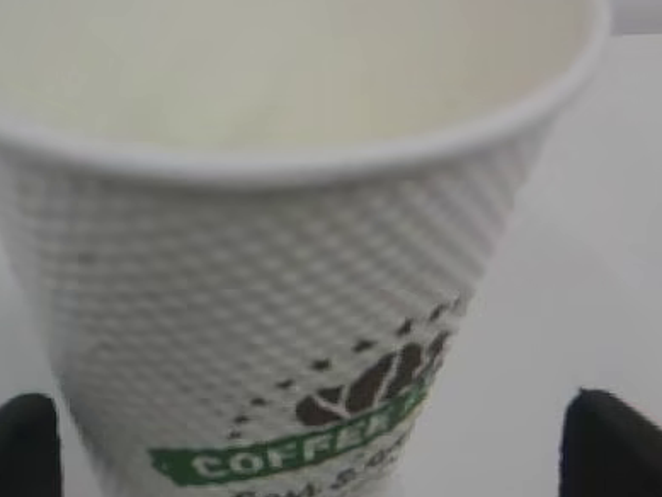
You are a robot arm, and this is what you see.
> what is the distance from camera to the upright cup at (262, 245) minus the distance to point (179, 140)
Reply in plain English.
I'd say -0.076 meters.
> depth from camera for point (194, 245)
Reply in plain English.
Somewhere near 0.081 meters.
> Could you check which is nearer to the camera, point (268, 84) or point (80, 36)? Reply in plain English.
That's point (80, 36).
